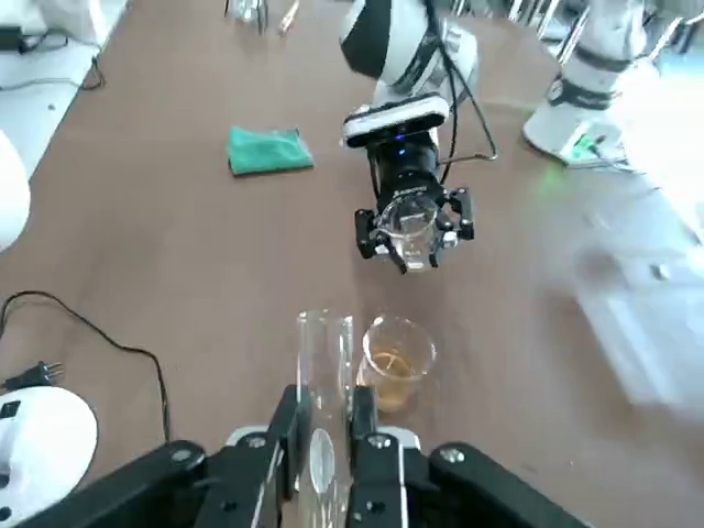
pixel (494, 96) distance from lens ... 1.050 m
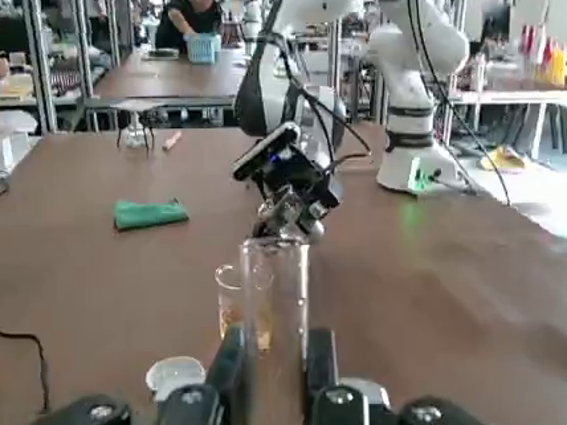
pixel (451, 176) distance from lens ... 1.270 m
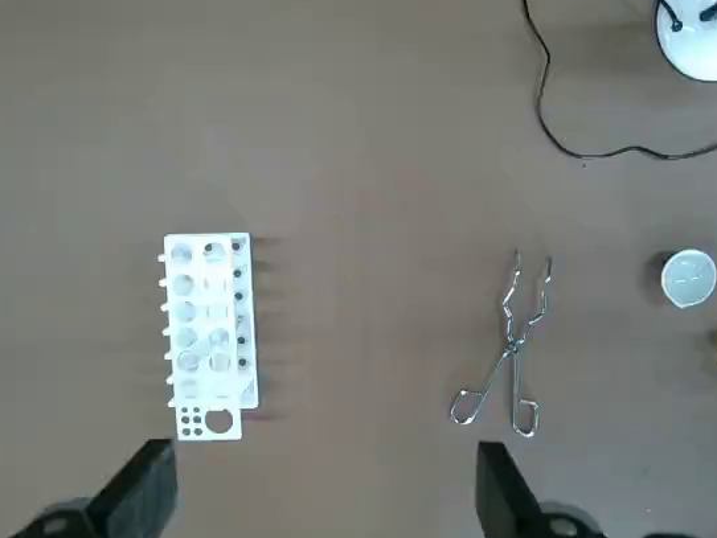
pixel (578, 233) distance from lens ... 0.620 m
